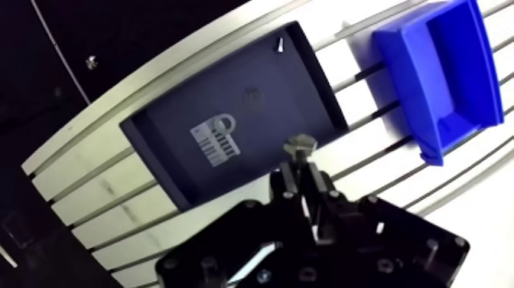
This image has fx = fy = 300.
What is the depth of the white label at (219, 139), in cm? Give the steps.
Real size ≈ 4.9 cm
Edges: (208, 119), (229, 157)
Size in pixels = √((229 − 208)² + (157 − 119)²) = 43 px
Distance from the camera = focal length × real size ÷ size in pixels = 300 × 4.9 ÷ 43 = 34.2 cm
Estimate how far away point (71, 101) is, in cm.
126.2
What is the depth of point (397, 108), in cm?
30.9
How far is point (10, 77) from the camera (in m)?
1.17
